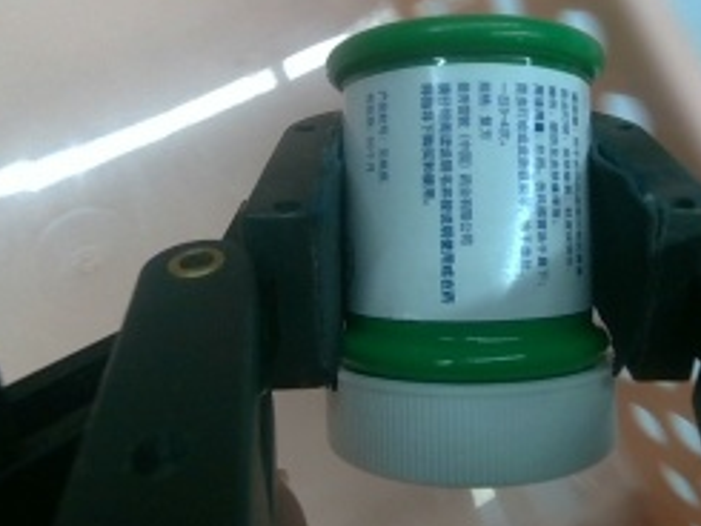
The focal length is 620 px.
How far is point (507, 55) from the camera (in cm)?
7.3
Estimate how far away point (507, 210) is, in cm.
7.2
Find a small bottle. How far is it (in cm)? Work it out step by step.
Position in the image: (444, 221)
Endpoints: (469, 18), (472, 484)
Apparent span = √((472 − 469)² + (484 − 18)²) = 466 px
True span ≈ 5.7 cm
Distance = focal length × true span / apparent span = 620 × 5.7 / 466 = 7.6 cm
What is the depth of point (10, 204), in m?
0.145
